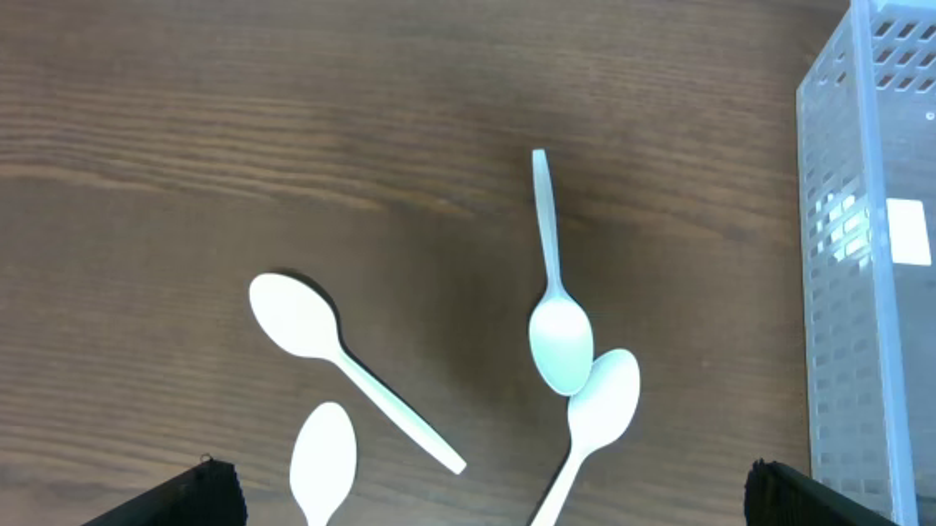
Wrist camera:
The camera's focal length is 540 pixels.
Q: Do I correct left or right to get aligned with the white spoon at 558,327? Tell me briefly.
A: The white spoon at 558,327? right.
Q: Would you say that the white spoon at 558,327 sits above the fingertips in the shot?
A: Yes.
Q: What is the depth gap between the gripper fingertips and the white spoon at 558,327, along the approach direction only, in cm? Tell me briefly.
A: Roughly 20.9 cm.
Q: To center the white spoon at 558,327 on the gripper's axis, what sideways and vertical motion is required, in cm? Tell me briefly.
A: Go 4.2 cm to the right and 8.2 cm down.
